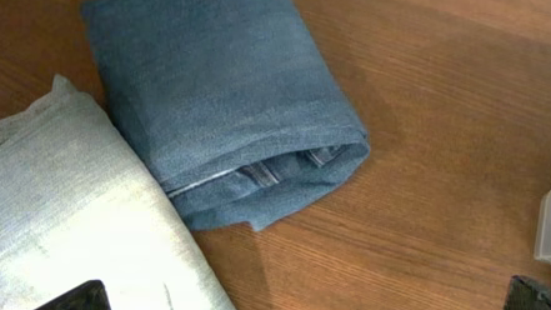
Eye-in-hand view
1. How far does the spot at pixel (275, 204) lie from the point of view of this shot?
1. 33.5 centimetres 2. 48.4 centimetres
1
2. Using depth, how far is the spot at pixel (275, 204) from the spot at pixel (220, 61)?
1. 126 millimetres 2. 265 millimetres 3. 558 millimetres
1
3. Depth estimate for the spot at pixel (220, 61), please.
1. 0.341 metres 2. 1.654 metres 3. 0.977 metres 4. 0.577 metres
1
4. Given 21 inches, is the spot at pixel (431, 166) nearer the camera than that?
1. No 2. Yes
2
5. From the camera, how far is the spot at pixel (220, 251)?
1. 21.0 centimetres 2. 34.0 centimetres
2
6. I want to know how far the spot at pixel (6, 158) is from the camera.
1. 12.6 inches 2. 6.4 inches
1
